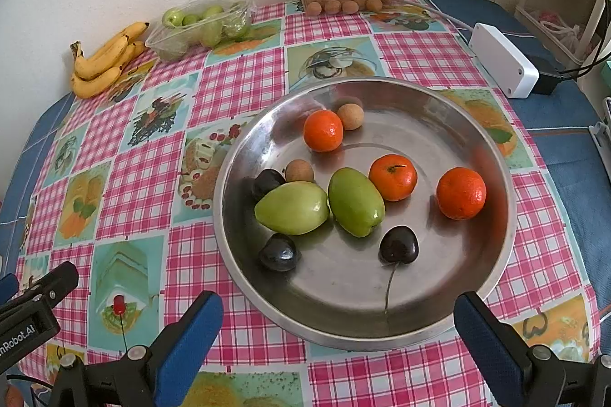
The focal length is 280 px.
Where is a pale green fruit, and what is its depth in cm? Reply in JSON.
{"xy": [296, 206], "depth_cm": 19.3}
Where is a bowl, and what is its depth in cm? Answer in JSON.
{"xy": [329, 300], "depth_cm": 19.3}
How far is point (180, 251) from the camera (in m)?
0.219
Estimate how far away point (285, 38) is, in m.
0.336
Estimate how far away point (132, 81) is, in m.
0.356
